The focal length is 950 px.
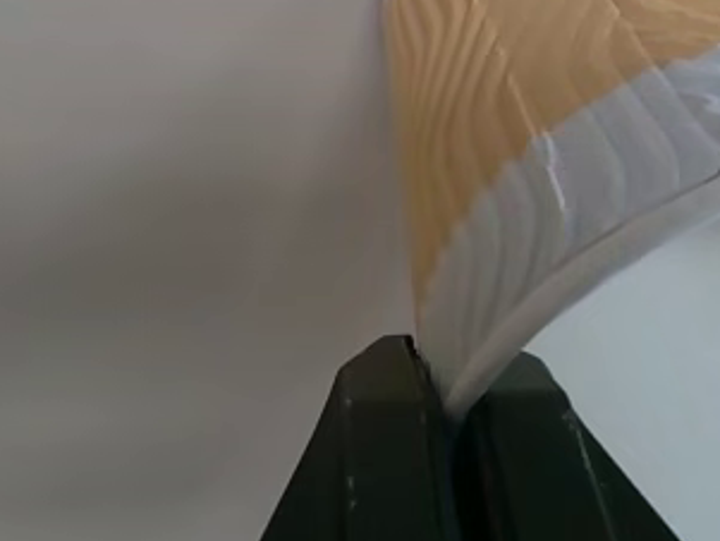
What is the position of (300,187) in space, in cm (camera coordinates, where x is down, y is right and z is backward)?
(-1.4, -1.0, -16.0)

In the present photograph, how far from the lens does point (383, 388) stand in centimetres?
7.6

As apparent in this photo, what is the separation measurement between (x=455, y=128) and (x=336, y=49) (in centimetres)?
6.2

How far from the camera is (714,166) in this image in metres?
0.07

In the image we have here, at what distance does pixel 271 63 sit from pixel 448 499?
9.5 cm

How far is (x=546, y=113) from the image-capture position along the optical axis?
7.9 cm

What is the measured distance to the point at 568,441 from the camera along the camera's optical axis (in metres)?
0.07

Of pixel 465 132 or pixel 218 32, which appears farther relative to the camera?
pixel 218 32

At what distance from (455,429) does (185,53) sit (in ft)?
0.28

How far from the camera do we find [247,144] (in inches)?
6.00

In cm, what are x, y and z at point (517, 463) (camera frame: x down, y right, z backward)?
(1.4, 1.1, -6.9)

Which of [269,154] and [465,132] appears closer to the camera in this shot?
[465,132]

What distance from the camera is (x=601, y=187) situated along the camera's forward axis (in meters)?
0.07

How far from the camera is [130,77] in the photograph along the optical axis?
0.14m

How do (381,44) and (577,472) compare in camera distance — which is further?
(381,44)

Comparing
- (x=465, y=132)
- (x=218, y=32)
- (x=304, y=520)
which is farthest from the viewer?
(x=218, y=32)

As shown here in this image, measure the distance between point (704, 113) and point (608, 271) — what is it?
0.01 m

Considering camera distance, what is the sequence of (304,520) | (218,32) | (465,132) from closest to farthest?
(304,520), (465,132), (218,32)

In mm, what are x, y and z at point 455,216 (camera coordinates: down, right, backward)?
(-5, 9, -85)

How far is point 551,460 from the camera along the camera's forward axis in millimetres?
70

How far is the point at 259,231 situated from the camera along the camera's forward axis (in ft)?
0.52
